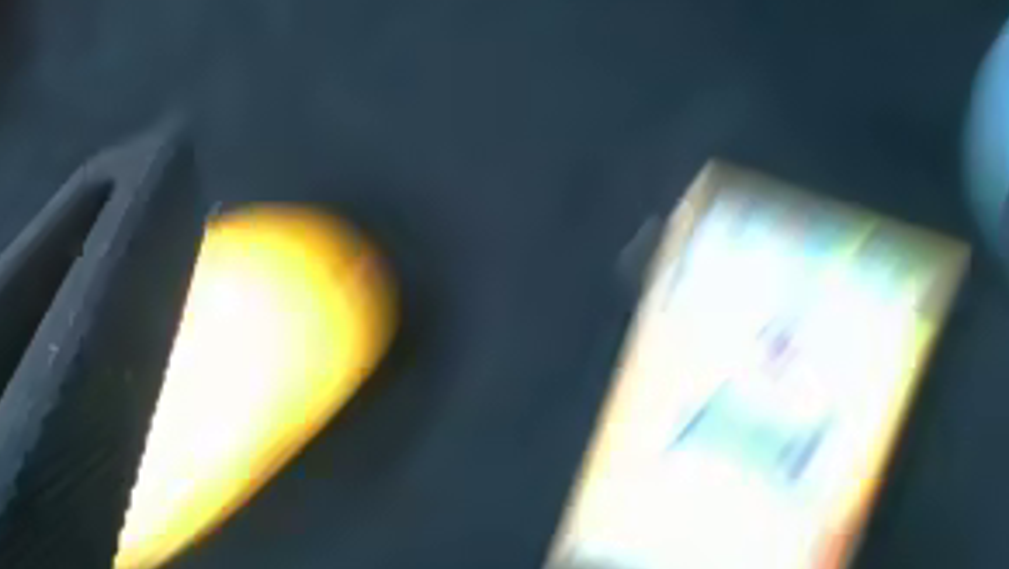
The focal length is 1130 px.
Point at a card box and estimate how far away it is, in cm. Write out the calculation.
Pixel: (764, 418)
Opposite edges: (618, 365), (887, 468)
Size in the image = √((887 - 618)² + (468 - 365)²) = 288 px
Real size ≈ 6.5 cm
Distance = focal length × real size / size in the image = 1130 × 6.5 / 288 = 25.5 cm
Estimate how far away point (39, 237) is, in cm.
10.4
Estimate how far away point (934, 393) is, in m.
0.263
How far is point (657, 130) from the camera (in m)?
0.276
